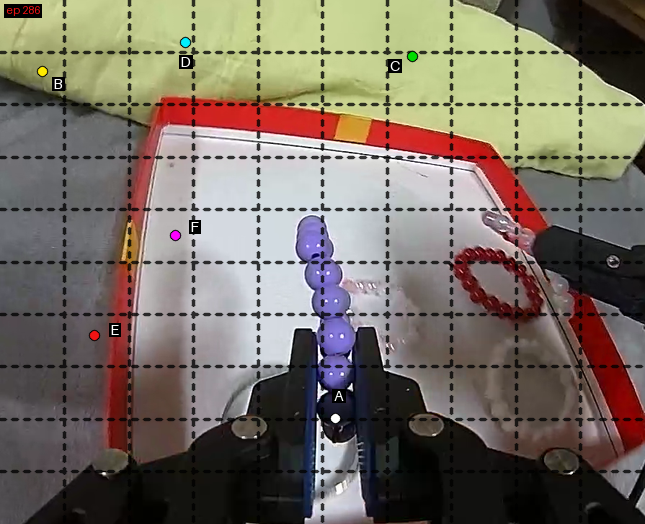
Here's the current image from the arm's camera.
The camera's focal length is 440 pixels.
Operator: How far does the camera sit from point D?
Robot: 257 millimetres.
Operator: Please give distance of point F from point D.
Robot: 133 millimetres.
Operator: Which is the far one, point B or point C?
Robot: Point C.
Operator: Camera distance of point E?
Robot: 187 millimetres.
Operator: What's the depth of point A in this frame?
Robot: 106 millimetres.
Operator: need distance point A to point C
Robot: 340 millimetres.
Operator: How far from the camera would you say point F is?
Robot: 232 millimetres.
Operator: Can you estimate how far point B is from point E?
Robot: 186 millimetres.
